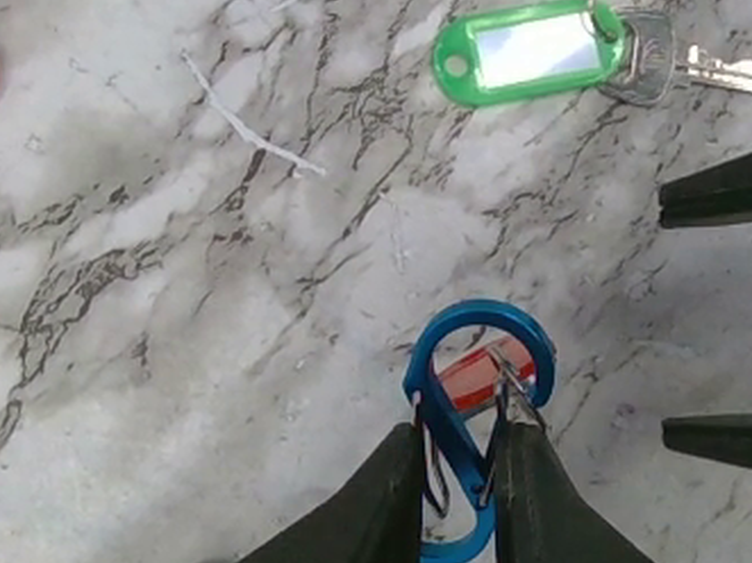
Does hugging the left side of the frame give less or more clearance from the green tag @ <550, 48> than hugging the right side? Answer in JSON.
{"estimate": "more"}
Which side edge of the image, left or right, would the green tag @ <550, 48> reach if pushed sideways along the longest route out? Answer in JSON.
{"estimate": "left"}
